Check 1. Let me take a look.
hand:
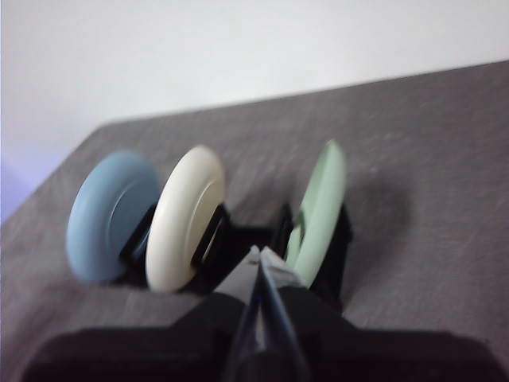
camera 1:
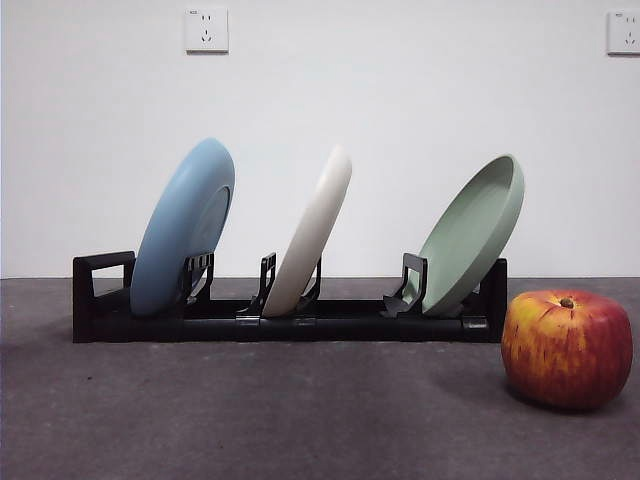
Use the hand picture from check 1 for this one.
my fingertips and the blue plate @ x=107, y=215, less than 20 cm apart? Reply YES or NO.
NO
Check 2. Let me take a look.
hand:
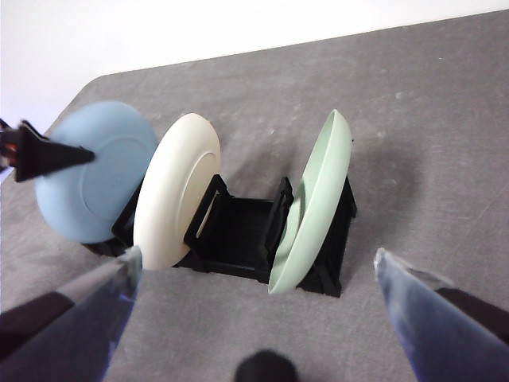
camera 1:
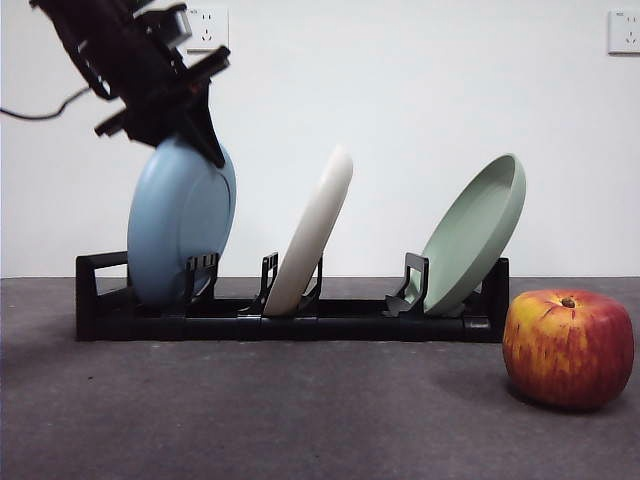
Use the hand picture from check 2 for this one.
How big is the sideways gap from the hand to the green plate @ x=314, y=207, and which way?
4 cm to the right
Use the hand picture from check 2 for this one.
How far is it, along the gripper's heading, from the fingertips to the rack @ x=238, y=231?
33 cm
